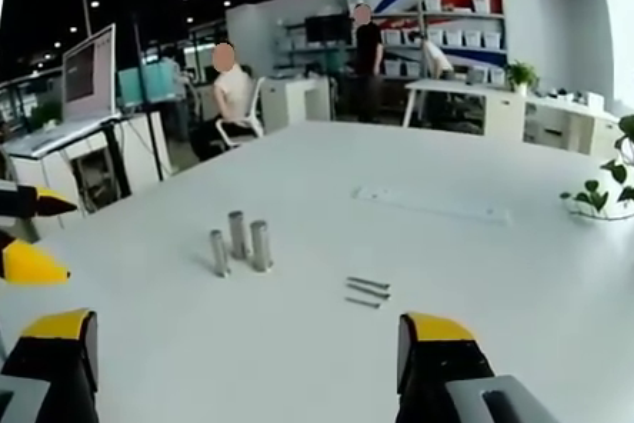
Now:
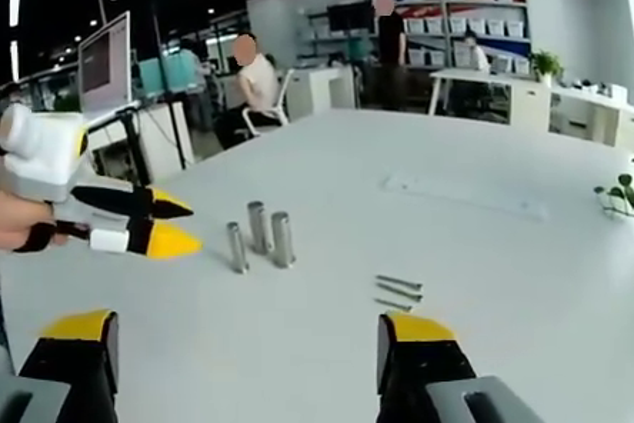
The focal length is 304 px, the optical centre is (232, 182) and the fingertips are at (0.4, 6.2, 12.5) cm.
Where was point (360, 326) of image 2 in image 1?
[336, 328]
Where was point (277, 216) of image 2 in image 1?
[256, 224]
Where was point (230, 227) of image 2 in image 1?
[213, 235]
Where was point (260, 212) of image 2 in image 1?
[240, 220]
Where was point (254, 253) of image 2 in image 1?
[234, 258]
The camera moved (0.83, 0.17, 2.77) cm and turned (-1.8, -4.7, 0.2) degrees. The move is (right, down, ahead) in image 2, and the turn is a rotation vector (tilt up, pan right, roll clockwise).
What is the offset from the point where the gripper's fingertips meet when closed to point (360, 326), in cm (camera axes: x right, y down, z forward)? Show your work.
Same point in image 1: (336, 328)
Lens distortion: too large to triangulate
Estimated depth ≈ 23.4 cm
Right of the camera ≈ 11.5 cm
Down from the camera ≈ 13.0 cm
From the fingertips = (right, down, depth) - fingertips = (11.5, 13.0, 23.4) - (0.4, 6.2, 12.5) = (11.1, 6.8, 10.9) cm
Between the fingers? no
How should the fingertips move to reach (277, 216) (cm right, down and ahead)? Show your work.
Same point in image 1: (256, 224)
Lens distortion: small
Without the rotation = (256, 224) rotated by (1.8, 4.7, -0.2) degrees = (281, 215)
Parallax in x = 281 - 277 = 4 px, too small to triangulate
Estimated depth ≈ 32.0 cm
Right of the camera = (x - centre x) × depth / focal length = (277 - 232) × 32.0 / 304 = 4.7 cm
Down from the camera = (y - centre y) × depth / focal length = (216 - 182) × 32.0 / 304 = 3.6 cm
From the fingertips = (right, down, depth) - fingertips = (4.7, 3.6, 32.0) - (0.4, 6.2, 12.5) = (4.3, -2.6, 19.5) cm
Between the fingers? no
